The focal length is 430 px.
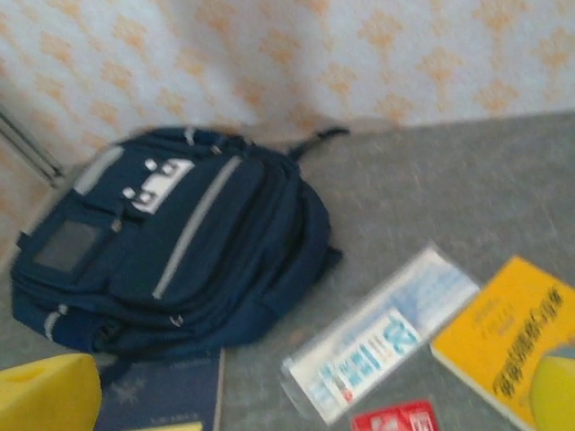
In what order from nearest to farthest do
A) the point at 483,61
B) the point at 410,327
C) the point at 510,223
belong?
the point at 410,327, the point at 510,223, the point at 483,61

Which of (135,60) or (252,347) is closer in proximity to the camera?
(252,347)

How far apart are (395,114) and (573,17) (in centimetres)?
25.1

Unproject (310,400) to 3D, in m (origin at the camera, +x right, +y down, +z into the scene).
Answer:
(0.024, 0.190, 0.442)

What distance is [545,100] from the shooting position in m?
0.57

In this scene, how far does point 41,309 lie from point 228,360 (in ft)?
0.93

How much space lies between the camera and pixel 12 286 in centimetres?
64.3

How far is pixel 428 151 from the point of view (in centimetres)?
60.8

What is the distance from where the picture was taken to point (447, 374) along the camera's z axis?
16.34 inches

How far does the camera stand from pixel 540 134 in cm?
56.3

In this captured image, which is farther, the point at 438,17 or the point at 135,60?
the point at 135,60

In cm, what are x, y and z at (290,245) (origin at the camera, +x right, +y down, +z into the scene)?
(0.4, 3.5, 49.5)

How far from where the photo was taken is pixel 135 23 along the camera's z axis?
0.63 meters

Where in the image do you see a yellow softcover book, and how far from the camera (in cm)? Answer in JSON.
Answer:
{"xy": [542, 333], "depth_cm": 39.4}

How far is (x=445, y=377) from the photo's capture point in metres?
0.41

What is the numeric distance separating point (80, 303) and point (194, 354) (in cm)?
17.5

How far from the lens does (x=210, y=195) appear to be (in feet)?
1.86

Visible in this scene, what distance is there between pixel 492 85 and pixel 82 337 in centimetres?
63.2
